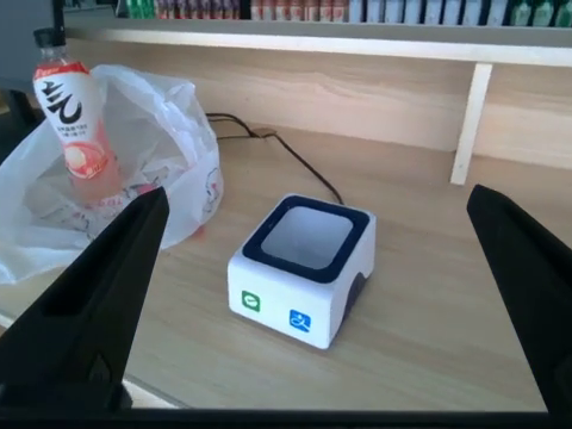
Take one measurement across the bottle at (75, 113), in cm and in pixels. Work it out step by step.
True size ~ 20.4 cm
Edges: (41, 28), (109, 196)
Size in the image = sqrt((109 - 41)**2 + (196 - 28)**2) = 181 px
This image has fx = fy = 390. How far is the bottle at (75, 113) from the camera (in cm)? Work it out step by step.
Depth = focal length * true size / size in the image = 390 * 20.4 / 181 = 44.0 cm
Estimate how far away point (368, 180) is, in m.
0.53
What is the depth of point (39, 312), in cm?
7.4
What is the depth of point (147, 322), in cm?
34.2
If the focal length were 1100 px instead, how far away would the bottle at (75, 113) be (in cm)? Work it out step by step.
Depth = focal length * true size / size in the image = 1100 * 20.4 / 181 = 124.0 cm
